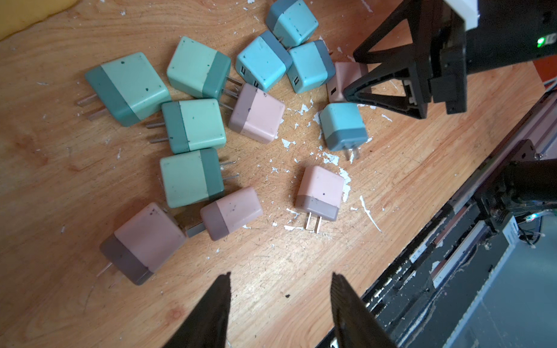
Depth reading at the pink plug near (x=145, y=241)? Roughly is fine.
15 cm

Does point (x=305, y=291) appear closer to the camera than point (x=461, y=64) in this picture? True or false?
False

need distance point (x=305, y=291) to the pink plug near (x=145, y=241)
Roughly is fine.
16 cm

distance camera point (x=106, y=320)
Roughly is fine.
16 cm

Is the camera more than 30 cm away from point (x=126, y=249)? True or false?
False

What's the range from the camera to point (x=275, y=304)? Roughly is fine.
21 cm

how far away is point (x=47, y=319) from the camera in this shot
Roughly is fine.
15 cm

